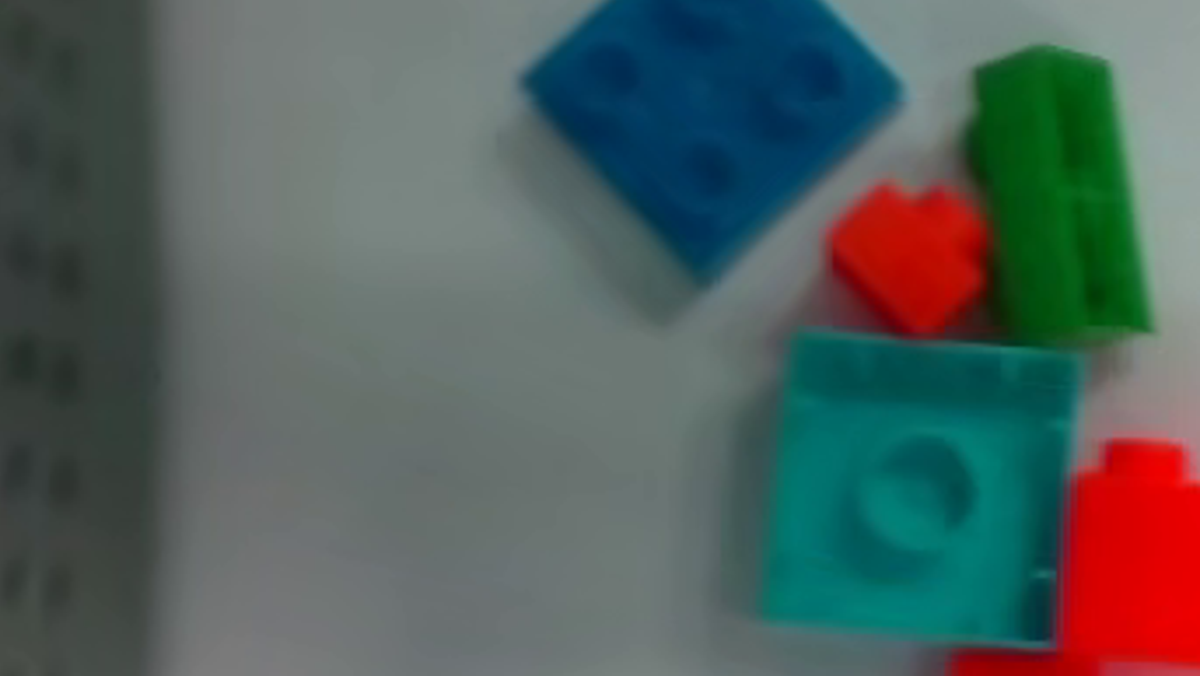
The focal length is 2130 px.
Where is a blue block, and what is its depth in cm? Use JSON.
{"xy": [715, 85], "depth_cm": 23.3}
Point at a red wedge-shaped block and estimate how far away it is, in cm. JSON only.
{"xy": [1184, 576], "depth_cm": 21.5}
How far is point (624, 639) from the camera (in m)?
0.23
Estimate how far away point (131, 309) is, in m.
0.23
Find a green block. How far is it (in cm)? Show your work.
Location: (1051, 131)
Edge pixels: (1032, 51), (1078, 345)
Apparent size = sqrt((1078 - 1032)**2 + (345 - 51)**2) = 298 px
Real size ~ 3.1 cm
Distance from the camera = focal length * real size / apparent size = 2130 * 3.1 / 298 = 22.2 cm
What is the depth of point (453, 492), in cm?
23.7
